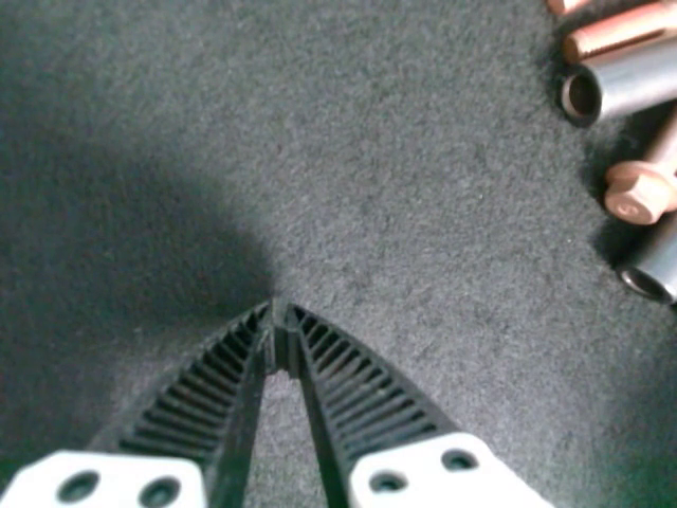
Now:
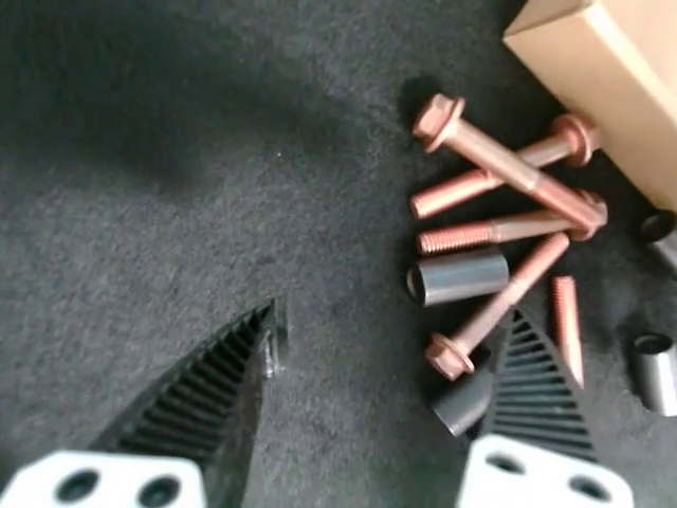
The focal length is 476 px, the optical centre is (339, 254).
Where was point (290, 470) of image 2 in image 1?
[456, 381]
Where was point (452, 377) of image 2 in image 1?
[654, 216]
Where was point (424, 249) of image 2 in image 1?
[581, 50]
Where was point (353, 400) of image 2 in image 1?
[521, 277]
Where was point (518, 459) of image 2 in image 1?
on the gripper
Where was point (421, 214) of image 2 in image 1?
[568, 7]
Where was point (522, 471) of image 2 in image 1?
on the gripper
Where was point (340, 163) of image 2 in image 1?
out of view
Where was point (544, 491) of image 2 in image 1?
on the gripper
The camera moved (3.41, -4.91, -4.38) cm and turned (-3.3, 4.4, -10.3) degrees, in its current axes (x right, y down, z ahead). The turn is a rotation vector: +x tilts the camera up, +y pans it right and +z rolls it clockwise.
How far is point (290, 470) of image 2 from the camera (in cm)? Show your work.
Same point in image 1: (456, 381)
Lens distortion: small
Without the rotation = (456, 381) rotated by (3.3, -4.4, 10.3) degrees = (395, 366)
Disparity in x = 395 − 290 = 105 px
Pixels from centre = 395 − 339 = 56 px
Depth = (focal length × move right − pixels from centre × move ahead) ÷ disparity = (476 × 3.41 − 56 × (-4.38)) ÷ 105 = (1623.16 − (-245.28)) ÷ 105 = 1868.44 ÷ 105 = 17.8 cm
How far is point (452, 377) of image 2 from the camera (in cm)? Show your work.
Same point in image 1: (654, 216)
Lens distortion: small
Without the rotation = (654, 216) rotated by (3.3, -4.4, 10.3) degrees = (609, 242)
Disparity in x = 609 − 452 = 157 px
Pixels from centre = 609 − 339 = 270 px
Depth = (focal length × move right − pixels from centre × move ahead) ÷ disparity = (476 × 3.41 − 270 × (-4.38)) ÷ 157 = (1623.16 − (-1182.6)) ÷ 157 = 2805.76 ÷ 157 = 17.9 cm
